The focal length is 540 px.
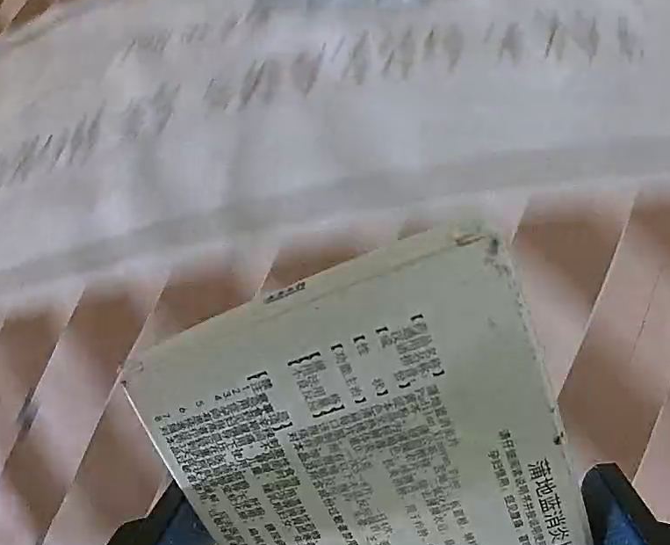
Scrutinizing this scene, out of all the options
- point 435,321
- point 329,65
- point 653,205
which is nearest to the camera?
point 435,321

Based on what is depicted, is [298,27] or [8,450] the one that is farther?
[298,27]

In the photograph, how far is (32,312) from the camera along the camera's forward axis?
26.8 centimetres

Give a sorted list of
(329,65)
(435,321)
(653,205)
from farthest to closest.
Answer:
(329,65) → (653,205) → (435,321)

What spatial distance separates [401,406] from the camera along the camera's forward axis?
0.306ft

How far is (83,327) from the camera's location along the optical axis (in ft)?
0.846

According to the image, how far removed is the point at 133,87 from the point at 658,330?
31.6cm

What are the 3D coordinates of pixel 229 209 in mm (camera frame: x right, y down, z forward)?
(-52, -31, 262)

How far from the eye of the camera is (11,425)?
249 mm

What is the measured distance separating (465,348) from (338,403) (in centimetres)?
2.4

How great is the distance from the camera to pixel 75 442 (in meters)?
0.239

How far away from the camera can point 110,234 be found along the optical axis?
27.2 cm

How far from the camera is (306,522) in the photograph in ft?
0.330

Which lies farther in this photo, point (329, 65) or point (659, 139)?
point (329, 65)

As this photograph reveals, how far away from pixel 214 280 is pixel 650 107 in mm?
238

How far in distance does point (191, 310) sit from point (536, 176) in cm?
17.3

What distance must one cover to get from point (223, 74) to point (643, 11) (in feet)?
0.829

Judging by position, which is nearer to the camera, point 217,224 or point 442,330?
point 442,330

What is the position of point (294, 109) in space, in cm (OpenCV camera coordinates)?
(-2.2, -8.5, 27.5)

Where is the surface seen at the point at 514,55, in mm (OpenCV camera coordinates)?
(92, -118, 265)

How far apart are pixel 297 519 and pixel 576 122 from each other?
23.1cm

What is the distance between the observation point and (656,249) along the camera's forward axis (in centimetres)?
21.9

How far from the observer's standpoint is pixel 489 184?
24.3cm
